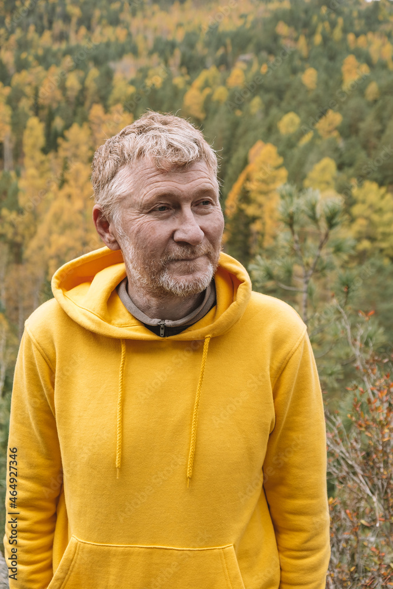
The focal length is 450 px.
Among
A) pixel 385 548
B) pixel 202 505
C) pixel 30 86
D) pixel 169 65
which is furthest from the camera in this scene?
pixel 169 65

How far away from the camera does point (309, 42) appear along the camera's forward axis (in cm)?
7038

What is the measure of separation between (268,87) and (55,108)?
85.4 ft

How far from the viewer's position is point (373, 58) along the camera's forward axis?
5956 cm

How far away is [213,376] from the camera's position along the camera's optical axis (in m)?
1.40

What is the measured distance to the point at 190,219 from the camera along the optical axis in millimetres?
1336

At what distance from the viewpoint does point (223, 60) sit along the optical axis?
72000mm

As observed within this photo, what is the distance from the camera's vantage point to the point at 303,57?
66000mm

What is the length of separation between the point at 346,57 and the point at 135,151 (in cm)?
6739

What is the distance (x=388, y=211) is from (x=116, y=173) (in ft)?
94.4

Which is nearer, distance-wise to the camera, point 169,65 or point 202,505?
point 202,505

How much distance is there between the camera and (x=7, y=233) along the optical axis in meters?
37.2

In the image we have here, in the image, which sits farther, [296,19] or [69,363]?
[296,19]

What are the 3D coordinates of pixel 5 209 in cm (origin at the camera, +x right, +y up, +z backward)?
(-1588, 701, -3691)

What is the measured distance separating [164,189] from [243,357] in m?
0.57

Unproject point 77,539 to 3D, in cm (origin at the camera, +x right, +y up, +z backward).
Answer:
(-38, -78, -142)

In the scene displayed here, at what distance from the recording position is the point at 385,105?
36750 millimetres

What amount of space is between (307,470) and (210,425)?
0.38 metres

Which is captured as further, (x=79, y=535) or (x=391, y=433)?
(x=391, y=433)

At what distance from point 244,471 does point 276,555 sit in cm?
38

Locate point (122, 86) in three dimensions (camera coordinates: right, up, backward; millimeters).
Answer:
(-9470, 26494, -56781)

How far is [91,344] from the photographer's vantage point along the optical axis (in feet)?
4.78

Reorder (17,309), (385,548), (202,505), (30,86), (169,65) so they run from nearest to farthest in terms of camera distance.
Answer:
(202,505) → (385,548) → (17,309) → (30,86) → (169,65)
